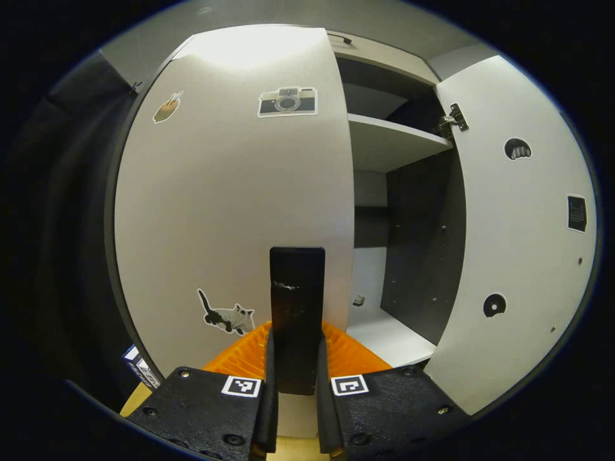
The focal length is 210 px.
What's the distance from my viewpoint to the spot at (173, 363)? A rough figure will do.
17 cm

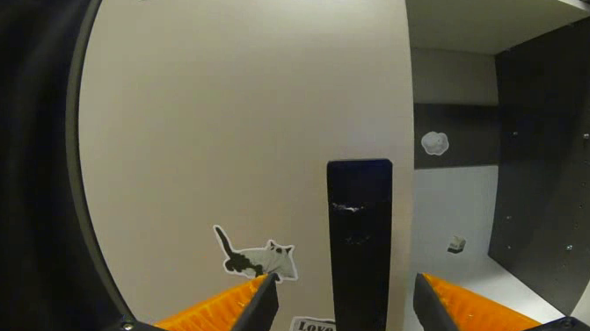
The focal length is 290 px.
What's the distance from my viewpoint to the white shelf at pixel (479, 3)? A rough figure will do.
20 cm

